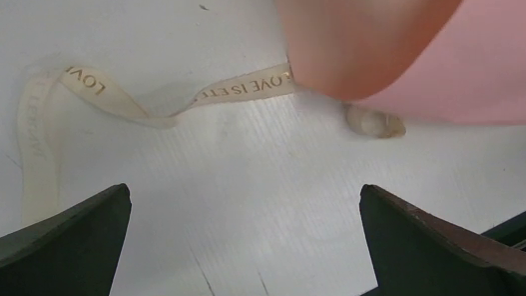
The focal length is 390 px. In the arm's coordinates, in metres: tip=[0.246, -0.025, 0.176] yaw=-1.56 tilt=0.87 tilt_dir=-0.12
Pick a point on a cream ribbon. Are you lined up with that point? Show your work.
Cream ribbon: at (89, 83)
Spot straight below the gripper: (214, 166)
Error right in the image ≈ -0.093 m
Error up in the image ≈ 0.063 m
Image right, in the arm's axes = (cos(yaw), sin(yaw)) = (cos(-1.56), sin(-1.56)) = (0.011, -1.000)
Image up, in the arm's axes = (-sin(yaw), cos(yaw)) = (1.000, 0.011)
Move = error right · image right + error up · image up = -0.093 · (0.011, -1.000) + 0.063 · (1.000, 0.011) = (0.062, 0.094) m
New position = tip + move = (0.246, -0.025) + (0.062, 0.094) = (0.308, 0.069) m
Distance to move = √(0.062² + 0.094²) = 0.113 m
Lined up (within 0.02 m)? 0.113 ≥ 0.02, so no
